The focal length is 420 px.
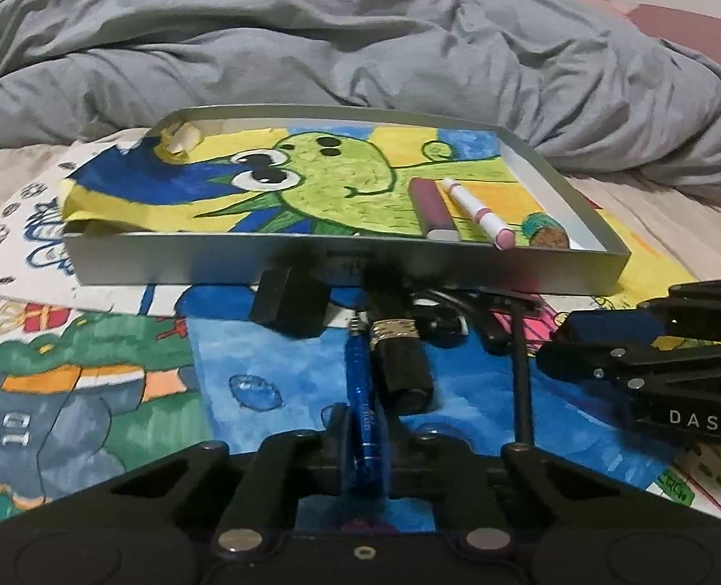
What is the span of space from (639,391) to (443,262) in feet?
0.404

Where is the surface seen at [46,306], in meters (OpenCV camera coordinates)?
(-0.184, 0.006, 0.197)

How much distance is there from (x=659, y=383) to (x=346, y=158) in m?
0.321

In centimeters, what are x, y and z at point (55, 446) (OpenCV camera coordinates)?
(-12.8, 6.2, 13.4)

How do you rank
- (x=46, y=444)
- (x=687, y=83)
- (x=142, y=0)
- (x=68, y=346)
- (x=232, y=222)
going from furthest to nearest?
(x=687, y=83)
(x=142, y=0)
(x=232, y=222)
(x=68, y=346)
(x=46, y=444)

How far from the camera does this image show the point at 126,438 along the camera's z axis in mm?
146

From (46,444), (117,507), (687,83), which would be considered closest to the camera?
(117,507)

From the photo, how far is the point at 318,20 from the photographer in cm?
39.7

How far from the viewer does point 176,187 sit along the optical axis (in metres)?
0.305

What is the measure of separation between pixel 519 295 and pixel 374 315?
9.9cm

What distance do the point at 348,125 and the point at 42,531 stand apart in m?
0.431

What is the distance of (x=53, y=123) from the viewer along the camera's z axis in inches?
15.13

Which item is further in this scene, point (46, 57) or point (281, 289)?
point (46, 57)

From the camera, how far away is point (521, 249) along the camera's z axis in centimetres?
22.2

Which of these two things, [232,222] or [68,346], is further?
[232,222]

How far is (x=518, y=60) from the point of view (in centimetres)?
46.5

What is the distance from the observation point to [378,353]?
0.180 meters

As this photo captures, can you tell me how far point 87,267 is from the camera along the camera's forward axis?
0.682 feet

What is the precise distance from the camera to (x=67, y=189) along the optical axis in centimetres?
18.1

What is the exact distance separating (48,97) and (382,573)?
0.574m

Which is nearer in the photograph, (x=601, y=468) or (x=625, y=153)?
(x=601, y=468)

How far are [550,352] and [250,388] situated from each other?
139 mm

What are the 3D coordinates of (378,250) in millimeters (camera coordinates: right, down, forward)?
(9, -22, 216)
